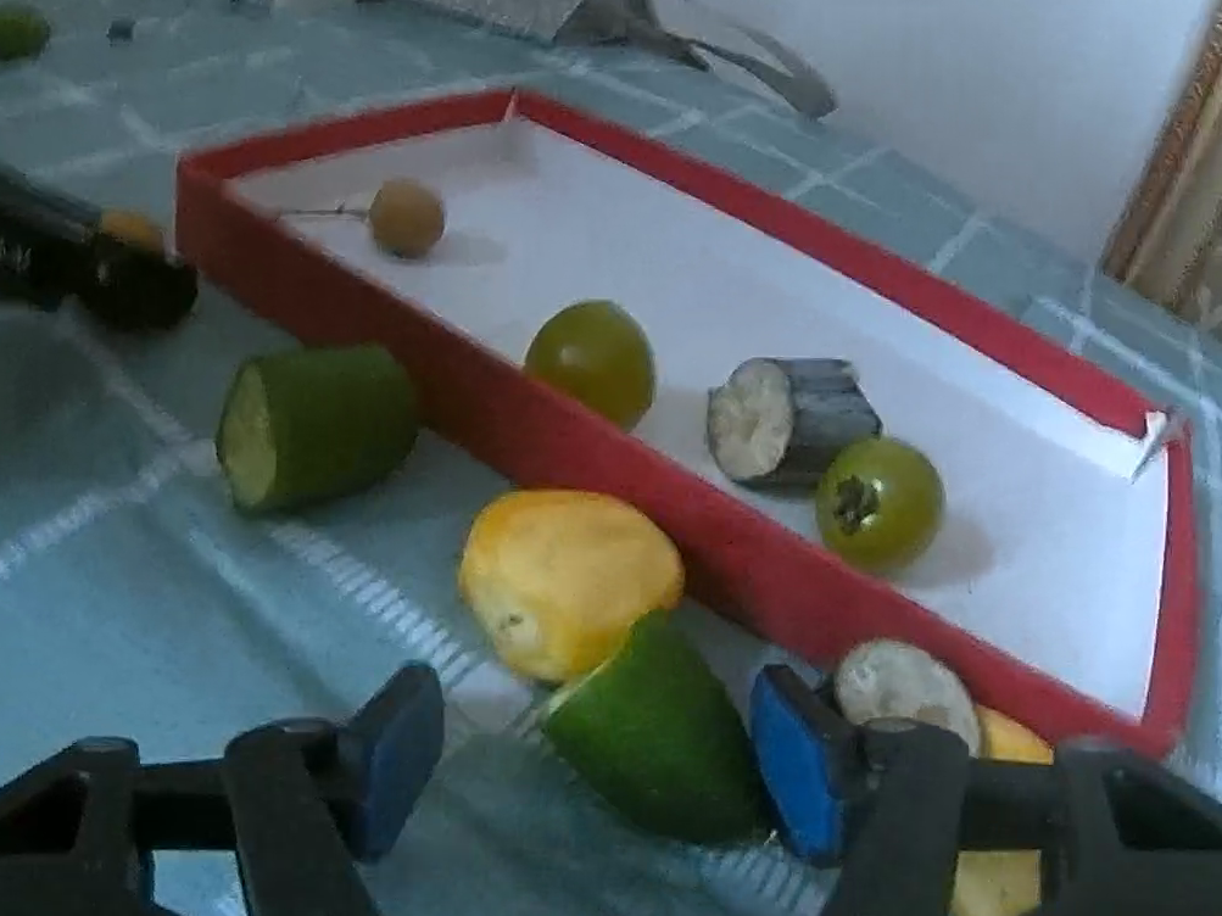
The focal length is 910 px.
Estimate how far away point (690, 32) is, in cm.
70.5
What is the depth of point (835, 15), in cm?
75.7
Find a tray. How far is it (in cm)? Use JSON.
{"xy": [1056, 580], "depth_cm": 25.0}
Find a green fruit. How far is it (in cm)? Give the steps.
Position in the image: (590, 350)
Endpoints: (546, 323), (655, 386)
Size in pixels = √((655 - 546)² + (386 - 323)²) = 126 px
Actual size ≈ 3.2 cm
Depth = focal length × actual size / size in pixels = 910 × 3.2 / 126 = 23.1 cm
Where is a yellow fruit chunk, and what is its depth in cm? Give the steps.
Position in the image: (556, 569)
Endpoints: (487, 632), (638, 510)
Size in pixels = √((638 - 487)² + (632 - 510)²) = 194 px
Actual size ≈ 4.0 cm
Depth = focal length × actual size / size in pixels = 910 × 4.0 / 194 = 18.8 cm
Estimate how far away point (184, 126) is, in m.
0.351
